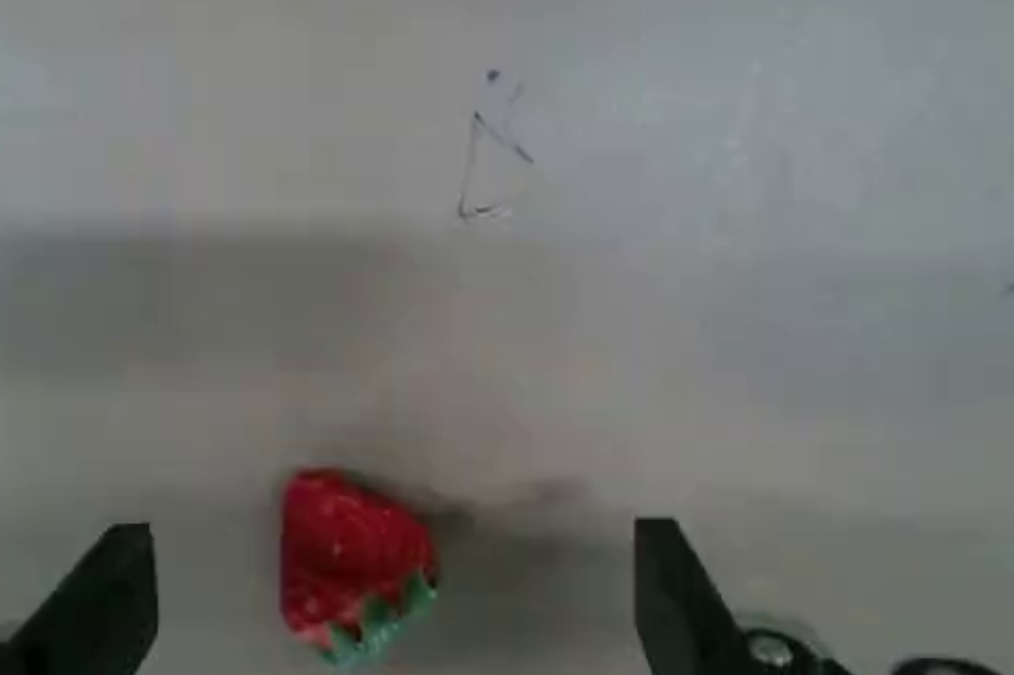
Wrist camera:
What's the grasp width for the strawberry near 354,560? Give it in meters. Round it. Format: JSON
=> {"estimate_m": 0.03}
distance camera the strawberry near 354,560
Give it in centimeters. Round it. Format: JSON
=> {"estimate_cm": 16}
